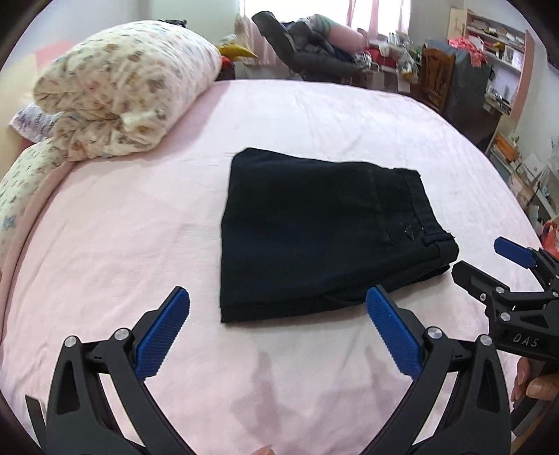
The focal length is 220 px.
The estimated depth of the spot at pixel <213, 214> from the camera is 31 centimeters.
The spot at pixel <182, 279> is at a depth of 24 centimeters.
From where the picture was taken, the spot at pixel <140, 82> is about 30 centimeters away.
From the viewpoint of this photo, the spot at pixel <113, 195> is 33 centimeters away.
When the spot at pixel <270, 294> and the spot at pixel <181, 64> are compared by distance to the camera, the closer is the spot at pixel <270, 294>.
